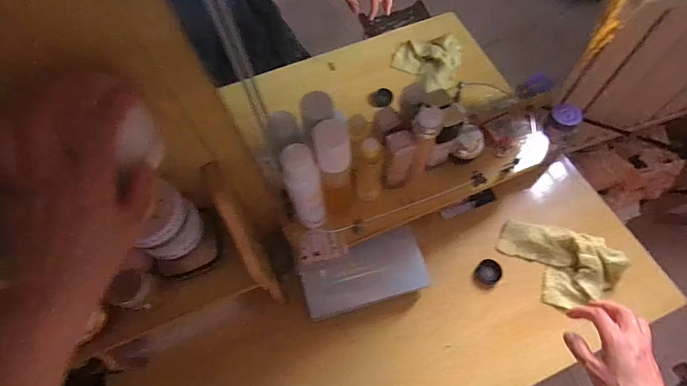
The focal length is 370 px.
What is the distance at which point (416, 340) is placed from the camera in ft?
1.883

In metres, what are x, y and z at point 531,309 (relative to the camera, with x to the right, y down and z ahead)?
(0.293, 0.182, 0.584)

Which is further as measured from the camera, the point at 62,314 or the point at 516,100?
the point at 516,100

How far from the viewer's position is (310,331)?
582 mm

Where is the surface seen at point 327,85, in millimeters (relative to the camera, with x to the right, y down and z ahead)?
(-35, -236, 822)

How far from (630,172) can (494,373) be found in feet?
2.614

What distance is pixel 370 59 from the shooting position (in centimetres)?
83.3

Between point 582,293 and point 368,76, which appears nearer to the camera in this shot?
point 582,293

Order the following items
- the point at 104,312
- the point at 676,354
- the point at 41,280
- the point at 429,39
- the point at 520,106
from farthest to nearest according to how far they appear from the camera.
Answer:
the point at 676,354
the point at 429,39
the point at 520,106
the point at 104,312
the point at 41,280

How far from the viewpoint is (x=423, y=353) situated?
566mm

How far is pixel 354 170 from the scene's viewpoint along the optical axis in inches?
20.66

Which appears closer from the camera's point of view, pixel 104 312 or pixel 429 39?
pixel 104 312

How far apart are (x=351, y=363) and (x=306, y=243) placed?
0.670ft

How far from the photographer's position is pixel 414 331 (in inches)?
22.77

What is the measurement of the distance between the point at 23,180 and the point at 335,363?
0.455m

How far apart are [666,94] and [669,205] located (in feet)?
1.853

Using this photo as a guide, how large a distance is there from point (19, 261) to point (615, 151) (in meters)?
1.229

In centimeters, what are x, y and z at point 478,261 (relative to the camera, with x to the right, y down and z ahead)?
(22.3, 11.3, 62.1)

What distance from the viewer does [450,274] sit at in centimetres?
60.5

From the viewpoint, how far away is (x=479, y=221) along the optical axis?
652mm

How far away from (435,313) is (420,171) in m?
0.220

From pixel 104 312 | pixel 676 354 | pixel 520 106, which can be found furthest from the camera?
pixel 676 354

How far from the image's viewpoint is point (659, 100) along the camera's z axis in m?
0.902
